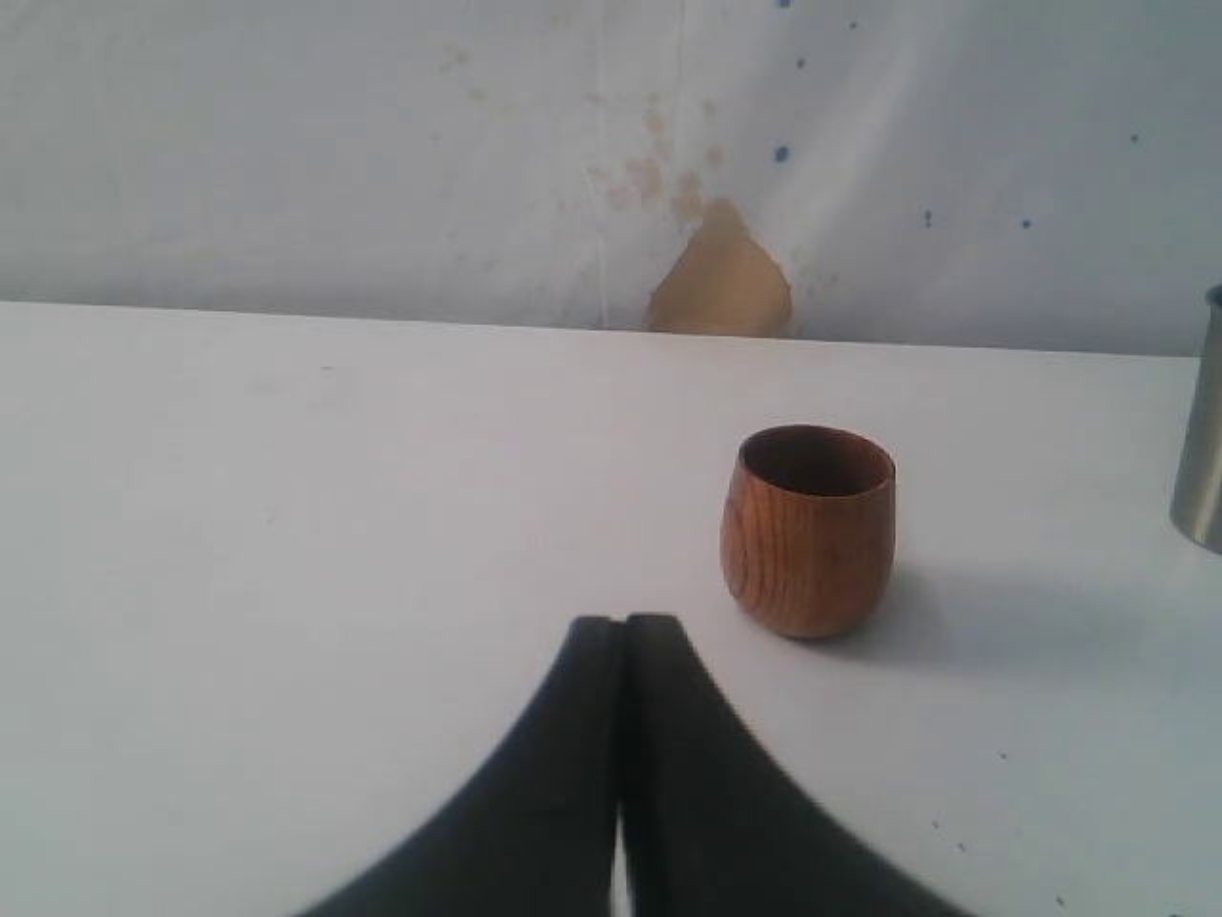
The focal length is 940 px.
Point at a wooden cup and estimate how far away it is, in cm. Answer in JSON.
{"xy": [808, 524], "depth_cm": 38.1}
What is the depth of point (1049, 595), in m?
0.448
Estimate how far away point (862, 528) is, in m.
0.384
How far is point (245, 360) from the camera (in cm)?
68.0
